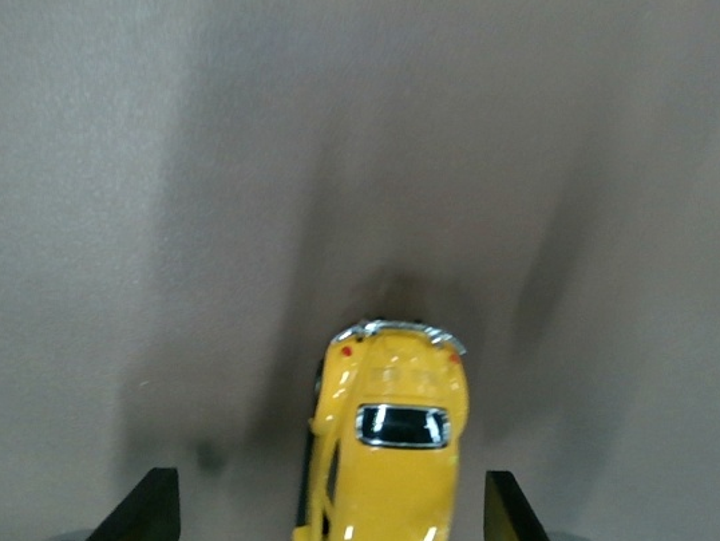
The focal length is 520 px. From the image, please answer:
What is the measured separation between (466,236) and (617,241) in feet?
0.170

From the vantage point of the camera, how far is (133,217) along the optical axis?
14.5 centimetres

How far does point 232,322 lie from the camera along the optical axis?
156 millimetres

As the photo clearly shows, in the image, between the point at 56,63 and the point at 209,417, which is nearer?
the point at 56,63

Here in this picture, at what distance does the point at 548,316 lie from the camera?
0.559 ft

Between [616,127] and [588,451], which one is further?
[588,451]

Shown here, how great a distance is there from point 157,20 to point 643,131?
144mm

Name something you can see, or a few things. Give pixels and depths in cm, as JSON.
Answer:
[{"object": "car", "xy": [383, 472], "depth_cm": 13.3}]

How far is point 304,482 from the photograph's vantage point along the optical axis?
171mm

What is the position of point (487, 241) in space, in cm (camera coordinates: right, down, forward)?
(4.0, -0.9, 16.1)

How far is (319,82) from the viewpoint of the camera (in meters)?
0.143

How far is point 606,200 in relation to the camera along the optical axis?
164 mm

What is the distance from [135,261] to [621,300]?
6.09 inches

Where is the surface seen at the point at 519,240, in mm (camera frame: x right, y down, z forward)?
(50, -9, 163)

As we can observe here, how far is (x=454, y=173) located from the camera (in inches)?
6.09

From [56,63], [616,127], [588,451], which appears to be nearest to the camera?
[56,63]

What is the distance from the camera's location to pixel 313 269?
0.155 metres

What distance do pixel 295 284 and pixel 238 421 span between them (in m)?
0.048
